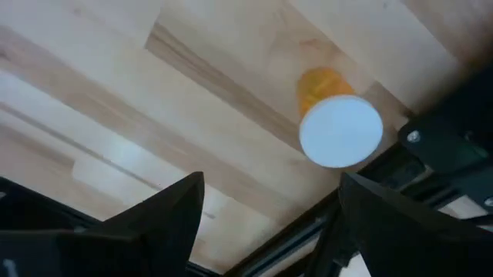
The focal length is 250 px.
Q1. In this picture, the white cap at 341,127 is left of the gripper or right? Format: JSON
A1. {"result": "right"}

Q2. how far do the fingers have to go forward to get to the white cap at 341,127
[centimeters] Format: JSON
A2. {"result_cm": 4.0}

